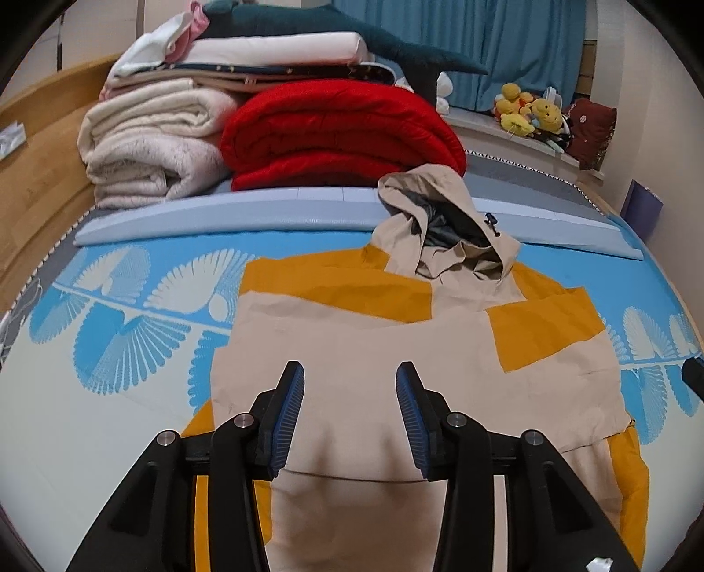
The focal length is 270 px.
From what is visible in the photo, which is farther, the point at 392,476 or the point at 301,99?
the point at 301,99

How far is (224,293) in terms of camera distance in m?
0.37

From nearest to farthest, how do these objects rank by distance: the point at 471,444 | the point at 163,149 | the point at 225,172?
the point at 471,444
the point at 163,149
the point at 225,172

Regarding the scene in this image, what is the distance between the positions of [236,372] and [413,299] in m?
0.22

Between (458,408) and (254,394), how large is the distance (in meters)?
0.20

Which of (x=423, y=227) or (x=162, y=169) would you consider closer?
(x=423, y=227)

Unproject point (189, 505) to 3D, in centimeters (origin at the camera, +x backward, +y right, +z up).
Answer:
(-5.1, -4.7, -6.0)

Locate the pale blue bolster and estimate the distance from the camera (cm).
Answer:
(220, 211), 47.8 cm

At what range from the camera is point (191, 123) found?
0.47m

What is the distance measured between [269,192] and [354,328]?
37.8 cm

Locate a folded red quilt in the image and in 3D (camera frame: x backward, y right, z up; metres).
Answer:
(339, 137), at (-0.491, -0.022, 0.335)

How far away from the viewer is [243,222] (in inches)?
18.43

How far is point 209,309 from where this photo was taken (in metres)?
0.34

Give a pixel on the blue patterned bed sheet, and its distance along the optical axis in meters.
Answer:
(132, 317), 0.326 meters

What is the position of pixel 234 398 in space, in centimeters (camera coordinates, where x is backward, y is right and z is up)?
(-22.7, -10.9, -9.4)

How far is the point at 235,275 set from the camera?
393 millimetres

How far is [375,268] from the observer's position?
367mm

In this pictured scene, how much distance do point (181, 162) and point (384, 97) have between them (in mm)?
451

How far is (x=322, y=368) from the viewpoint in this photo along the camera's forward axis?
266mm

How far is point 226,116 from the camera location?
492 mm
